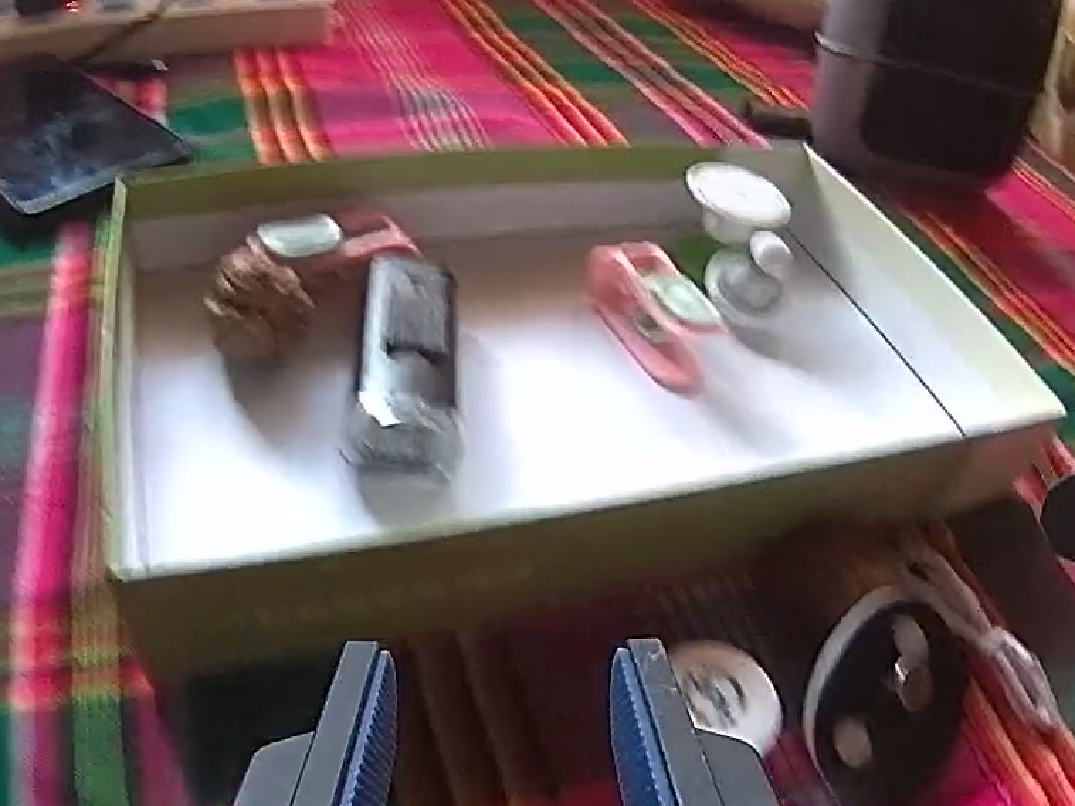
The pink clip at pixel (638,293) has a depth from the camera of 24.8 centimetres.
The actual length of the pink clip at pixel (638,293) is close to 4.7 centimetres.
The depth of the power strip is 39.7 centimetres.
